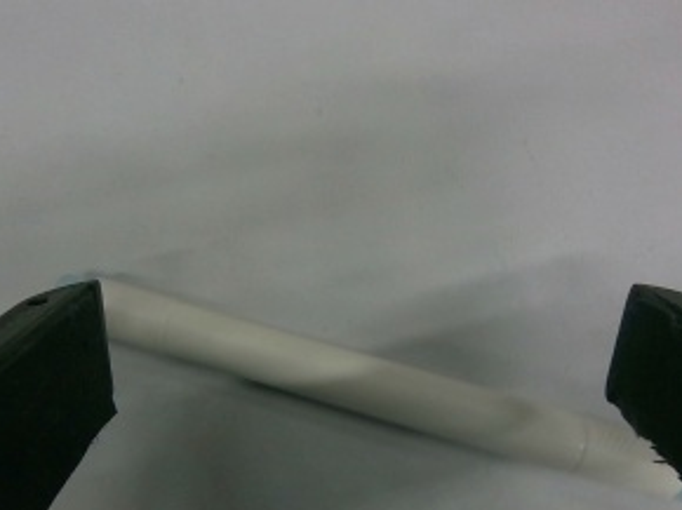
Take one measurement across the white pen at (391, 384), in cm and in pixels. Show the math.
Physical size: about 1.3 cm
Edges: (381, 421), (397, 365)
Size in the image = sqrt((397 - 381)^2 + (421 - 365)^2) = 58 px
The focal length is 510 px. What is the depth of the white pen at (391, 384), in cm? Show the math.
Distance from the camera = focal length * physical size / size in the image = 510 * 1.3 / 58 = 11.4 cm
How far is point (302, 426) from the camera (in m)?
0.118
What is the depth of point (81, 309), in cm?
8.3
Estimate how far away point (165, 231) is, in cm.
13.0
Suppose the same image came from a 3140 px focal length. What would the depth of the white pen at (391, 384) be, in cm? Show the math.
Distance from the camera = focal length * physical size / size in the image = 3140 * 1.3 / 58 = 70.4 cm
